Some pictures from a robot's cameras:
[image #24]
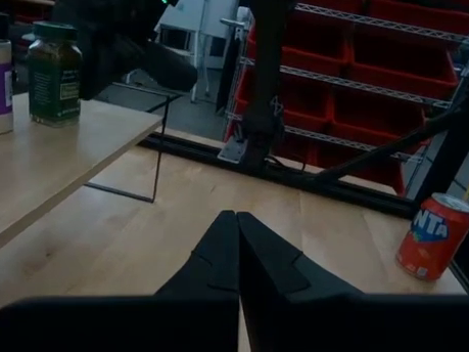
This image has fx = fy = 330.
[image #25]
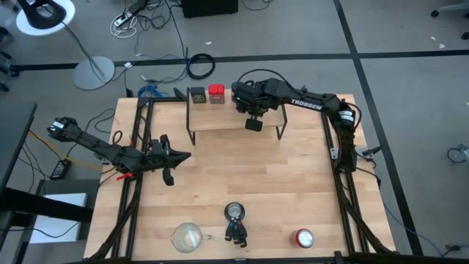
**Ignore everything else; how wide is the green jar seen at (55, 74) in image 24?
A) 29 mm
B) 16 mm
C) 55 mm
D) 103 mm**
C)

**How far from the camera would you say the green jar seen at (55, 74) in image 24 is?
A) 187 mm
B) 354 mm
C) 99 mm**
B)

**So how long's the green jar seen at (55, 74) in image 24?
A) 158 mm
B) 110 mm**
B)

